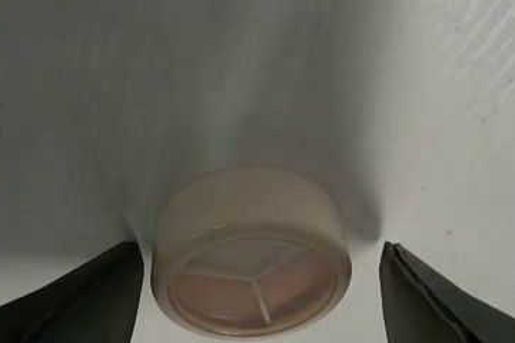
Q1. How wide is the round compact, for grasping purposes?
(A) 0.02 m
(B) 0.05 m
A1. (B) 0.05 m

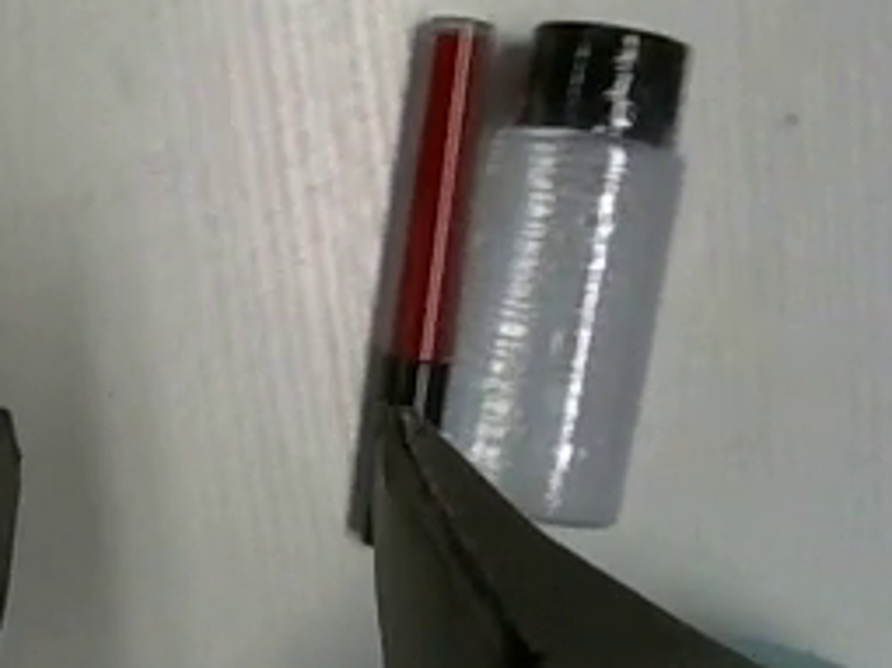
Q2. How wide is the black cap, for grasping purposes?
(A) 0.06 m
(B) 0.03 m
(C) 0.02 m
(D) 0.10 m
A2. (C) 0.02 m

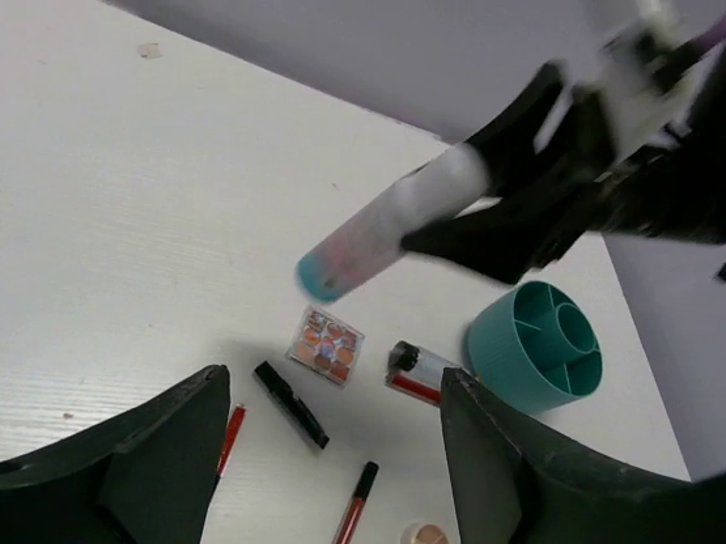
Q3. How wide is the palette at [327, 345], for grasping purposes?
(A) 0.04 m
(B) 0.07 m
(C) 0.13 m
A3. (B) 0.07 m

